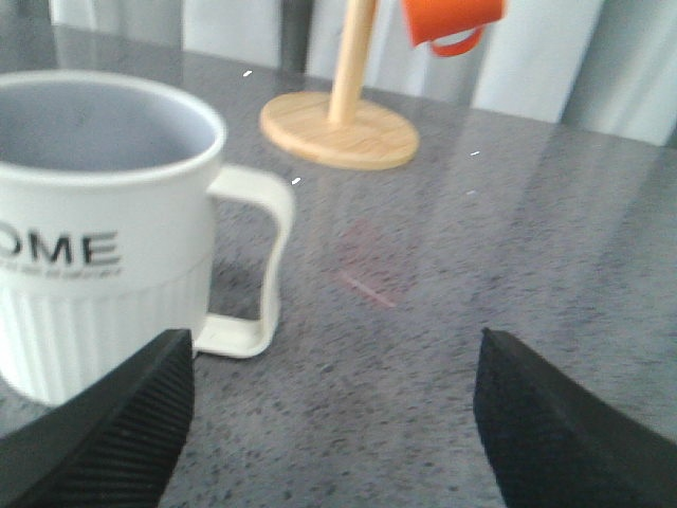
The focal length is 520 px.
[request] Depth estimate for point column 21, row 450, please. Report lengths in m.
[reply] 0.067 meters
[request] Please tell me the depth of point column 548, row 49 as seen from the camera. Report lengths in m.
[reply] 0.523 meters
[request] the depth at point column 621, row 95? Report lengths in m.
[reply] 0.555 meters
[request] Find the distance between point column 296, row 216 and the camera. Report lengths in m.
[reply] 0.320 meters
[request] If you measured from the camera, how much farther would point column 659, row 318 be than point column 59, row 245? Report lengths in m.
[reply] 0.159 meters
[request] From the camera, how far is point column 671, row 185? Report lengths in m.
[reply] 0.478 meters
